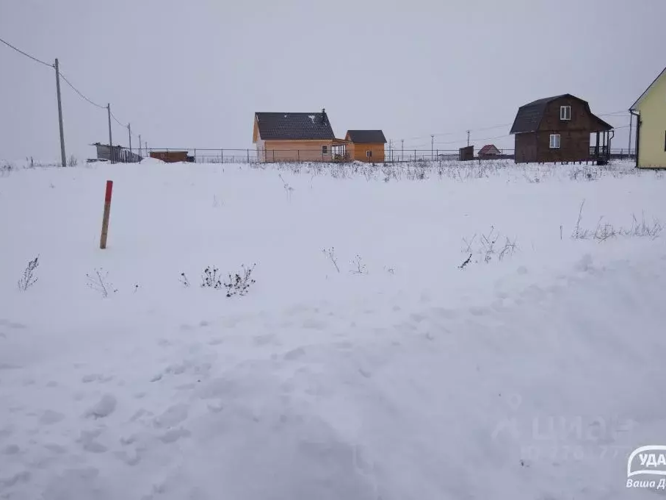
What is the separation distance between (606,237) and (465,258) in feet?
8.53

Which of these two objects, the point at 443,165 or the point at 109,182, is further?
the point at 443,165

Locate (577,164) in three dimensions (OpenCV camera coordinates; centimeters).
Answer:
(1567, -548, 3032)

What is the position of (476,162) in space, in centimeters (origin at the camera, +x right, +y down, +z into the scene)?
(1106, -672, 3659)

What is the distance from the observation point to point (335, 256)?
6832mm

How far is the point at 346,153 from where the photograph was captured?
46.7 meters

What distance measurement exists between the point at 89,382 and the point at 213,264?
2.92m

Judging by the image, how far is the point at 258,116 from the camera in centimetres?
4578

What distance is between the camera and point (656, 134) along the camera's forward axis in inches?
1051

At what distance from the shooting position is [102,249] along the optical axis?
7241 millimetres

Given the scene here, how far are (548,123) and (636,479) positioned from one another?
35.6 metres

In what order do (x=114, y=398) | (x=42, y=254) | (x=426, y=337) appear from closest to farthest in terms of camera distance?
(x=114, y=398)
(x=426, y=337)
(x=42, y=254)

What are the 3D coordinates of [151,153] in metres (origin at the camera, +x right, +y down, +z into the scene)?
(-15.91, -8.47, 41.83)

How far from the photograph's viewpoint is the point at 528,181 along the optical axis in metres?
16.1

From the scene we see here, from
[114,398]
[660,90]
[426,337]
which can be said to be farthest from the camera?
[660,90]

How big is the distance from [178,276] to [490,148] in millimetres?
72092

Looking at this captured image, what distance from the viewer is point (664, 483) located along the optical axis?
12.1 ft

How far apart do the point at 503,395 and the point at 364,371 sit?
50.9 inches

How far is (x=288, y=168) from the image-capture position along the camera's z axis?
2099cm

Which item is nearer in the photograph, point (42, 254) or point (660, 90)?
point (42, 254)

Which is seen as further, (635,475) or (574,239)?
(574,239)

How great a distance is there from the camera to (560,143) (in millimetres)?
35106

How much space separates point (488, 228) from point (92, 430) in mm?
7331
